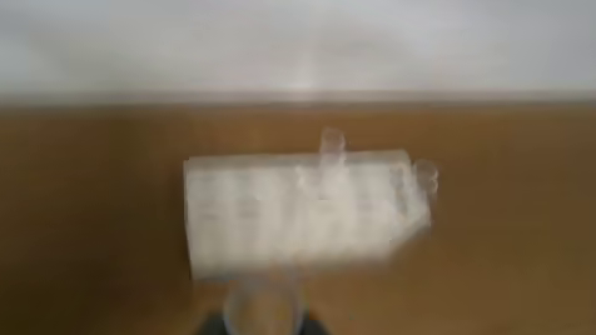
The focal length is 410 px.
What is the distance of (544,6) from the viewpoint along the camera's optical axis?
1.305 ft

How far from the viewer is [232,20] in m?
0.347

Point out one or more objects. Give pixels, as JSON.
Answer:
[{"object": "test tube", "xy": [263, 316]}]

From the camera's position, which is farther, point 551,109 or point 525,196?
point 551,109

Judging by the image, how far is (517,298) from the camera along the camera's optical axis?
414mm

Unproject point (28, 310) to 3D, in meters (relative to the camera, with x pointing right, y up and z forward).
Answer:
(-0.225, -0.120, 0.312)

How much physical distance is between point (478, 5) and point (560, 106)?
10.25 inches

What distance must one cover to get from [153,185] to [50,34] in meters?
0.162

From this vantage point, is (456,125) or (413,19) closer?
(413,19)

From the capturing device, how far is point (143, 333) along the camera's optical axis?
0.322 metres

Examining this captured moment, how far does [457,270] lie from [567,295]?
115 millimetres

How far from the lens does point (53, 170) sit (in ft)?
1.273

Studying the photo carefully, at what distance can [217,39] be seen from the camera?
36.0 centimetres

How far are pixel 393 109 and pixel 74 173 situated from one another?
1.233 feet

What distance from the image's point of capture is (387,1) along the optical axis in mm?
362

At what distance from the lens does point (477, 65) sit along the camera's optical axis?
45.0 centimetres

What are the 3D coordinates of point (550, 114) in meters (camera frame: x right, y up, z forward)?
(0.336, 0.070, 0.577)

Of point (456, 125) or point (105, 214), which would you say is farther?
point (456, 125)
